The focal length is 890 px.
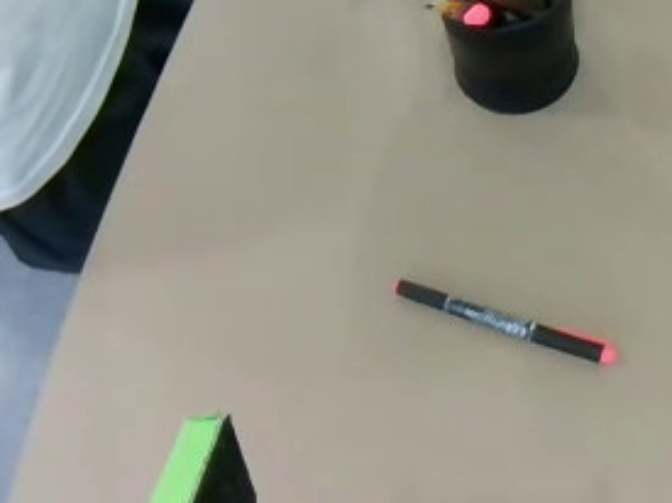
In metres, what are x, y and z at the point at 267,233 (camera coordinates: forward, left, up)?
(0.574, 0.044, 0.011)

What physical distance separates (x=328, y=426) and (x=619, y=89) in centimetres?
27.9

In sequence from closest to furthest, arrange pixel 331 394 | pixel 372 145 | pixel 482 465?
pixel 482 465, pixel 331 394, pixel 372 145

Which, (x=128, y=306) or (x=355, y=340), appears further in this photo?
(x=128, y=306)

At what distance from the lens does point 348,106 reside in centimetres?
59.0

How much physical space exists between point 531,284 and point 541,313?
19mm

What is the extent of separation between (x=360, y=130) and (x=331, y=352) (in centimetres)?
14.9

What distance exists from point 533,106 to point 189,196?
0.779ft

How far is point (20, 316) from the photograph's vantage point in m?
1.756

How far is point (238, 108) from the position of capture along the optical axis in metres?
0.613

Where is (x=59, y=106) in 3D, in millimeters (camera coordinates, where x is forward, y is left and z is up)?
(764, 249, 125)

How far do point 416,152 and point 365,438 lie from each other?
18.3 centimetres

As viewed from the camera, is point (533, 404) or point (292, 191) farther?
point (292, 191)

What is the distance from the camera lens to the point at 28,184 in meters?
0.786

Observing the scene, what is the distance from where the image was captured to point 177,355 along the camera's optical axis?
563 millimetres

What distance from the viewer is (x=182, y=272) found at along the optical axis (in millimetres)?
582

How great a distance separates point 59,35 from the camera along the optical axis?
737 mm

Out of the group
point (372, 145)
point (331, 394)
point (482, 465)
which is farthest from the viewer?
point (372, 145)

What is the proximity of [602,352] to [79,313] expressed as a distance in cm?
34.3

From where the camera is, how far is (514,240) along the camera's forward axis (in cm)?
52.8

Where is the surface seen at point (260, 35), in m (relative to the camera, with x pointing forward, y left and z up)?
(0.628, 0.057, 0.154)

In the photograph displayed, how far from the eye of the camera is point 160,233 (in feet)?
1.953
